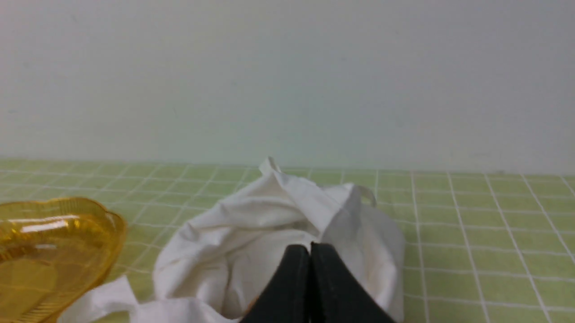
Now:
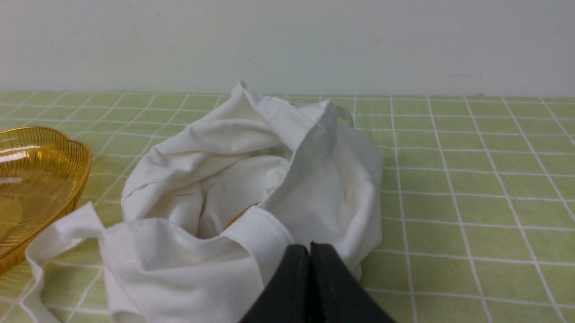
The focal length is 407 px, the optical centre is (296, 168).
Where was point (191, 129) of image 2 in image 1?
[222, 205]
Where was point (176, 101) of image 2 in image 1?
[206, 173]
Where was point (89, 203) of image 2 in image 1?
[124, 277]
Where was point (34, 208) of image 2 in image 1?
[69, 275]
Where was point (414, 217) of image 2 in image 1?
[437, 295]
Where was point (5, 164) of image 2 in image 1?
[45, 231]
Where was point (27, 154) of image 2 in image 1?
[66, 223]
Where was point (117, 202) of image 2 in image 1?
[147, 272]
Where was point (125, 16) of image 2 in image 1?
[165, 97]
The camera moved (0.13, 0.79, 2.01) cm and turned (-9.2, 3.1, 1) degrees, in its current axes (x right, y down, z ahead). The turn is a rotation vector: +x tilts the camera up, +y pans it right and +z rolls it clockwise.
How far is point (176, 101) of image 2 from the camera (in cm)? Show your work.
Match in image 1: (206, 173)
Lens distortion: small
Corrected for the turn = (206, 173) rotated by (9.2, -3.1, -1) degrees = (181, 109)
Parallax in y = 109 - 101 = 8 px, too small to triangulate
Depth by eye ~ 59.2 cm
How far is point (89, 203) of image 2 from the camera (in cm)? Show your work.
Match in image 1: (124, 277)
Lens distortion: small
Corrected for the turn = (124, 277) rotated by (9.2, -3.1, -1) degrees = (104, 214)
Parallax in x = 104 - 89 = 15 px
Pixels from centre = 104 - 296 = -192 px
Depth = (focal length * move right - pixels from centre * move ahead) / parallax = (407 * 0.13 - (-192) * 2.01) / 15 = (52.91 - (-385.92)) / 15 = 438.83 / 15 = 29.3 cm
